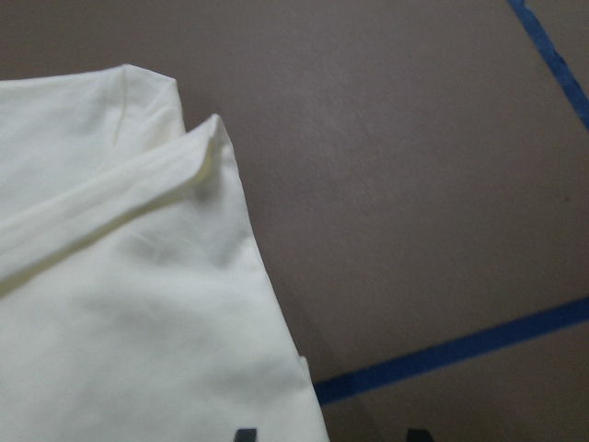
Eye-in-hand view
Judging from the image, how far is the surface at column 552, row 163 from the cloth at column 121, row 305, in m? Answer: ~0.227 metres
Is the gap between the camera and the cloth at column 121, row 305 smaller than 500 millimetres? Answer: yes
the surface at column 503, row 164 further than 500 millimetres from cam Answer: no
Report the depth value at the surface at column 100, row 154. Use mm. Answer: ~242 millimetres
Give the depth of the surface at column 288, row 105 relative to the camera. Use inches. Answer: ~9.6 inches
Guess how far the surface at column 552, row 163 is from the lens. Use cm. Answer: ~21.9 centimetres
